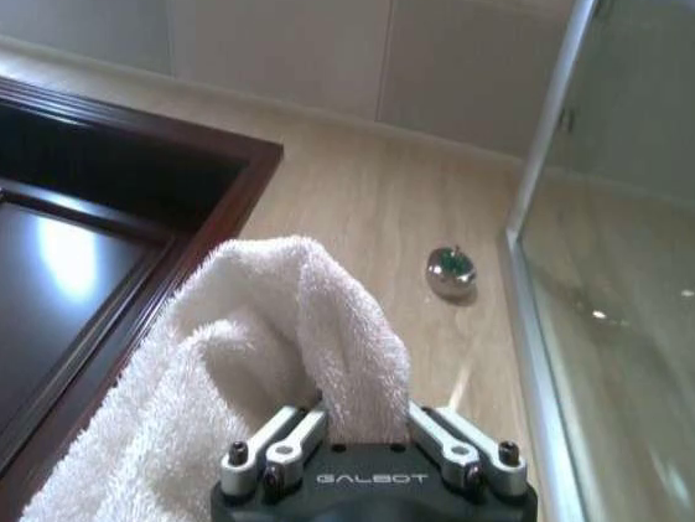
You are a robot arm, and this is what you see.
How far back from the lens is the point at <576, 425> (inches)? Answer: 20.3 inches, roughly.
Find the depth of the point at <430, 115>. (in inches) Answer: Approximately 43.3 inches.
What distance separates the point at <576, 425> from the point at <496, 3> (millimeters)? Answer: I'd say 767 millimeters.
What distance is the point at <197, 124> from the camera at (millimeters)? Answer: The depth is 995 millimeters.
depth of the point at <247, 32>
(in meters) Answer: Roughly 1.099 meters from the viewpoint.
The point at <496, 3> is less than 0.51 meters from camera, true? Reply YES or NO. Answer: NO.
